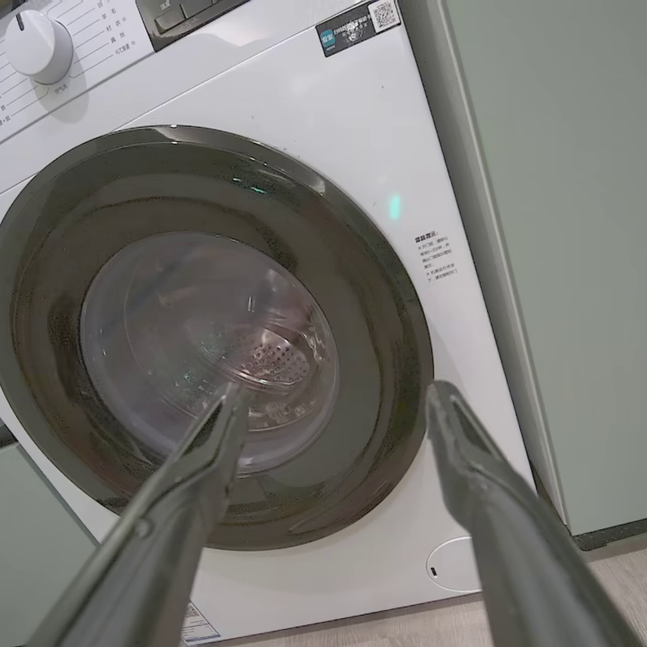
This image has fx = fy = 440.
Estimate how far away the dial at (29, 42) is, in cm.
38.6
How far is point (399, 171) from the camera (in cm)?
41.0
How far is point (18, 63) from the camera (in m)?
0.393
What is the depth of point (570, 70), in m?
0.385
